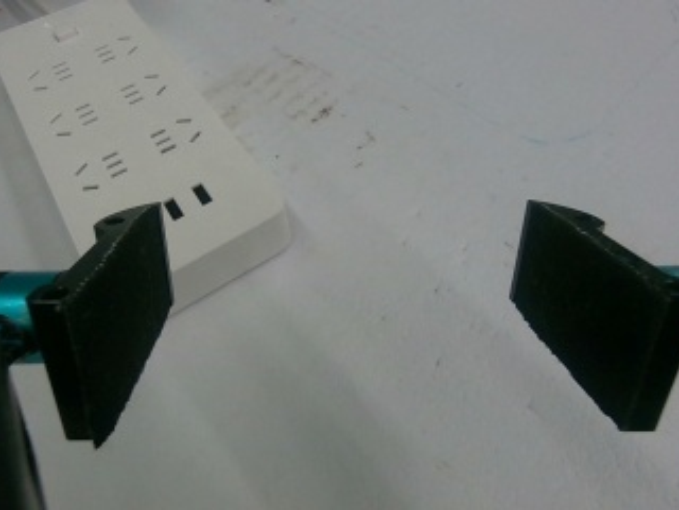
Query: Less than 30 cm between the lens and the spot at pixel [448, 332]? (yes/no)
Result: yes
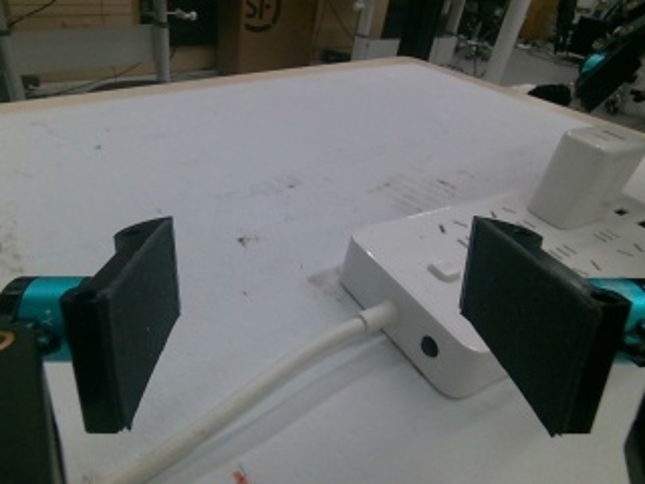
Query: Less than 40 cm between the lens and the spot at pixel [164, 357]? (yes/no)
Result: yes
